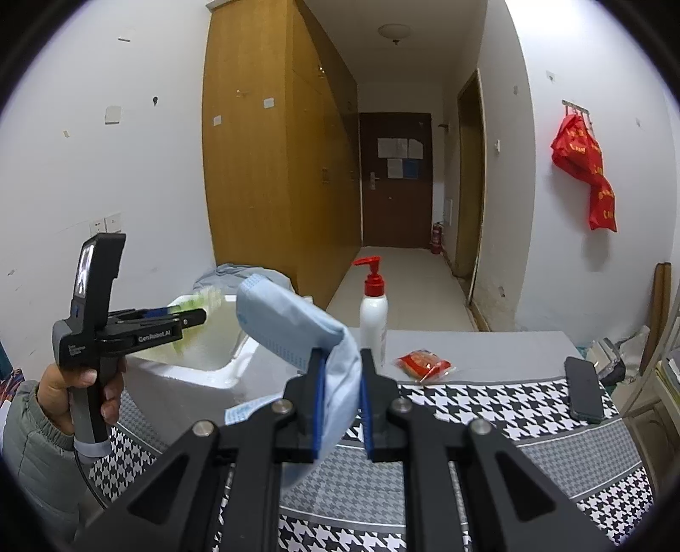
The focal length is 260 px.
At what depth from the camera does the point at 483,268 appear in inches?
71.05

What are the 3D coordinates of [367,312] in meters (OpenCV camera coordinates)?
(0.037, 0.032, 0.349)

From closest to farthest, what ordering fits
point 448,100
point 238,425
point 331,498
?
point 238,425, point 331,498, point 448,100

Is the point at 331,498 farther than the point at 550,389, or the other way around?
the point at 550,389

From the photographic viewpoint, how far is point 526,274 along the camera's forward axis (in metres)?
1.09

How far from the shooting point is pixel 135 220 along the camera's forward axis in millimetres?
925

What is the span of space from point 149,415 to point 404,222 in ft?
12.52

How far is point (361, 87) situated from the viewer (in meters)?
2.96

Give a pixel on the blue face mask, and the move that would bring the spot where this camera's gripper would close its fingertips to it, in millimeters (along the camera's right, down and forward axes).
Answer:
(293, 327), offset (-24, -18, -6)

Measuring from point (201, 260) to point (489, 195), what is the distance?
2016 mm

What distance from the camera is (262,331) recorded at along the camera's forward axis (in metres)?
0.14

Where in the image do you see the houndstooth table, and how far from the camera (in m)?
(489, 408), 0.315 m

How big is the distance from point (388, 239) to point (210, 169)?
2.92 m

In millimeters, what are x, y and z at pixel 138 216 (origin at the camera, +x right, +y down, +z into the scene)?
(-973, -349, 937)

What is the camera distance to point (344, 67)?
219.7 cm

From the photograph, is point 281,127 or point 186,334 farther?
point 281,127

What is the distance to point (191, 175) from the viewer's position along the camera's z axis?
1256 mm

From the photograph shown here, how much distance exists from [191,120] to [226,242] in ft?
2.74

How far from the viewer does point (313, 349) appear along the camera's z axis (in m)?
0.11
